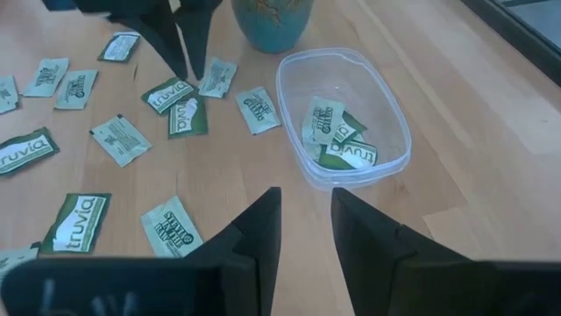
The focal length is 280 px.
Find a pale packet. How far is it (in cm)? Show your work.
Position in the image: (256, 104)
Edges: (243, 115), (272, 104)
Size in the image = √((272 - 243)² + (115 - 104)²) = 31 px
True size ≈ 3.4 cm
Distance = focal length × true size / size in the image = 280 × 3.4 / 31 = 30.7 cm
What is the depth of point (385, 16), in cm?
41.0
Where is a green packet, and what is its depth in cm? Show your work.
Position in the image: (71, 237)
Edges: (65, 252), (86, 194)
Size in the image = √((86 - 65)² + (252 - 194)²) = 62 px
True size ≈ 4.9 cm
Distance = focal length × true size / size in the image = 280 × 4.9 / 62 = 22.1 cm
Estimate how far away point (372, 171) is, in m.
0.208
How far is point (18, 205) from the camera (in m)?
0.238
